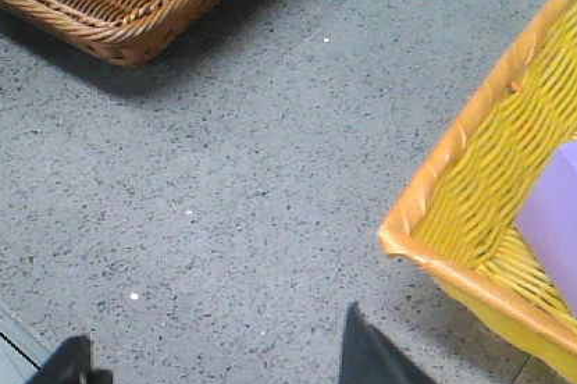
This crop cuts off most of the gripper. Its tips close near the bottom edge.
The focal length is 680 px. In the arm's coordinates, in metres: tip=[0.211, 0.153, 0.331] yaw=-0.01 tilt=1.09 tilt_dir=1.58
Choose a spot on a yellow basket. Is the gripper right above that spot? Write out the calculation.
Yellow basket: pixel (570, 81)
Where the gripper would land: below the image
Error right in the image ≈ 0.204 m
Error up in the image ≈ 0.271 m
Image right, in the arm's axes = (cos(yaw), sin(yaw)) = (cos(-0.01), sin(-0.01)) = (1.000, -0.010)
Image up, in the arm's axes = (-sin(yaw), cos(yaw)) = (0.010, 1.000)
Move = error right · image right + error up · image up = 0.204 · (1.000, -0.010) + 0.271 · (0.010, 1.000) = (0.207, 0.269) m
Target = tip + move = (0.211, 0.153) + (0.207, 0.269) = (0.418, 0.422) m
Length of the move = √(0.207² + 0.269²) = 0.339 m
Lined up (within 0.02 m)? 0.339 ≥ 0.02, so no
